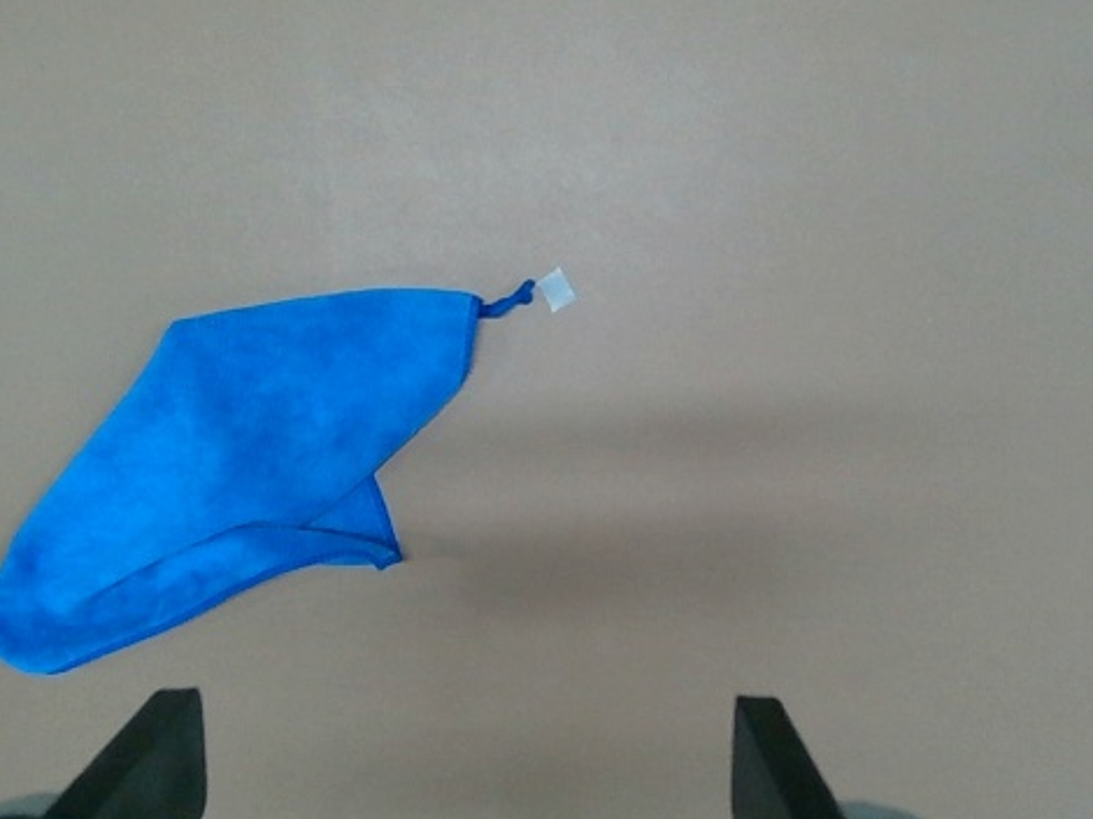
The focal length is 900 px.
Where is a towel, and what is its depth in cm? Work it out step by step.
Location: (229, 475)
Opposite edges: (212, 315), (292, 567)
Size in pixels = sqrt((292 - 212)**2 + (567 - 315)**2) = 264 px
Actual size ~ 16.1 cm
Depth = focal length * actual size / size in pixels = 900 * 16.1 / 264 = 54.9 cm
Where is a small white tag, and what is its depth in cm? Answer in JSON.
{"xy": [554, 285], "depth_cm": 54.1}
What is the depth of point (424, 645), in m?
0.569
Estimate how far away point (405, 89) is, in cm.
52.8
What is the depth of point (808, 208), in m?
0.533
